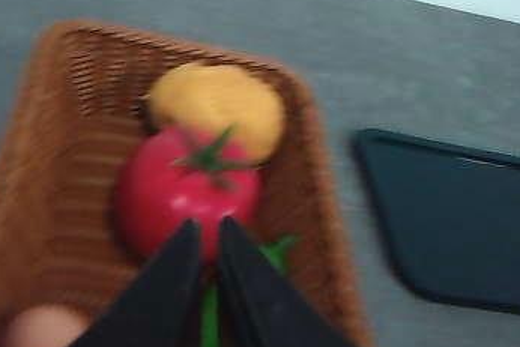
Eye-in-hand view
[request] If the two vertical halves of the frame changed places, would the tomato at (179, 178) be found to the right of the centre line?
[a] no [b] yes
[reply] b
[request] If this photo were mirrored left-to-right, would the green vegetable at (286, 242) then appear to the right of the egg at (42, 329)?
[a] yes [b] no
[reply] b
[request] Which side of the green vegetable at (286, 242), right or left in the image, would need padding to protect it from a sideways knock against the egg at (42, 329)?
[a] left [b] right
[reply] a
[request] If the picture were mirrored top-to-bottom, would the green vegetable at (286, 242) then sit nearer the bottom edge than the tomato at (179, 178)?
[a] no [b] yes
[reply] a
